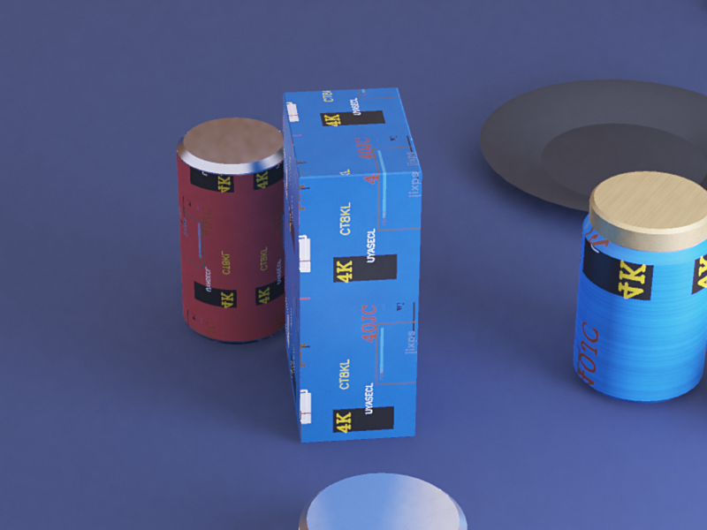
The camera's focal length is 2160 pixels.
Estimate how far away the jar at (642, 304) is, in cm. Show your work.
Actual size ≈ 13.2 cm
Edge pixels: (636, 402), (652, 171)
Size in the image = √((652 − 636)² + (402 − 171)²) = 232 px
Depth = focal length × actual size / size in the image = 2160 × 13.2 / 232 = 122.9 cm
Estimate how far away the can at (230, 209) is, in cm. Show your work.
Actual size ≈ 13.4 cm
Edge pixels: (229, 117), (233, 344)
Size in the image = √((233 − 229)² + (344 − 117)²) = 227 px
Depth = focal length × actual size / size in the image = 2160 × 13.4 / 227 = 127.5 cm
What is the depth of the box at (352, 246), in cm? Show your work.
Actual size ≈ 19.4 cm
Edge pixels: (351, 90), (355, 439)
Size in the image = √((355 − 351)² + (439 − 90)²) = 349 px
Depth = focal length × actual size / size in the image = 2160 × 19.4 / 349 = 120.1 cm
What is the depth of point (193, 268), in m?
1.267
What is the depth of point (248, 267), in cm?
125.6
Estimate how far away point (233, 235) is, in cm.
124.4
